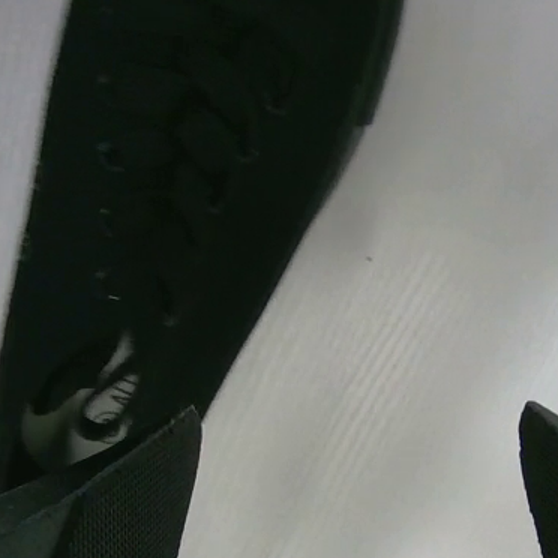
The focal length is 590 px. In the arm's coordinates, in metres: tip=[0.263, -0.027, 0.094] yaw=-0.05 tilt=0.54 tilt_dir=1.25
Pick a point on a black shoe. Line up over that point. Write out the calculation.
Black shoe: at (144, 272)
Going straight down, the gripper lands at: (321, 314)
Offset right in the picture ~ -0.062 m
Offset up in the picture ~ 0.022 m
Picture right, in the arm's axes = (cos(yaw), sin(yaw)) = (cos(-0.05), sin(-0.05)) = (0.999, -0.050)
Picture up, in the arm's axes = (-sin(yaw), cos(yaw)) = (0.050, 0.999)
Move = offset right * picture right + offset up * picture up = -0.062 * (0.999, -0.050) + 0.022 * (0.050, 0.999) = (-0.061, 0.025) m
New position = tip + move = (0.263, -0.027) + (-0.061, 0.025) = (0.202, -0.002) m
Length of the move = sqrt((-0.061)**2 + 0.025**2) = 0.066 m
Lined up before the move (within 0.02 m)? 0.066 >= 0.02, so no
